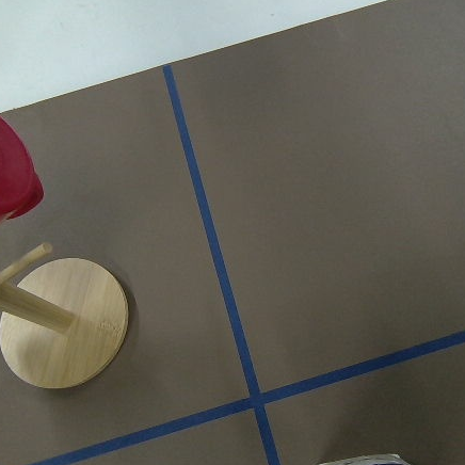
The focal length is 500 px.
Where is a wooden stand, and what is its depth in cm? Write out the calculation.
Location: (74, 302)
Edges: (0, 340), (85, 260)
Size in the image = √((85 − 0)² + (340 − 260)²) = 117 px
Actual size ≈ 11.1 cm
Distance from the camera = focal length × actual size ÷ size in the image = 500 × 11.1 ÷ 117 = 47.4 cm
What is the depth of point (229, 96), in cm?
56.7
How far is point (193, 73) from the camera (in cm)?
58.3
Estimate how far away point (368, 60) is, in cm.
56.7
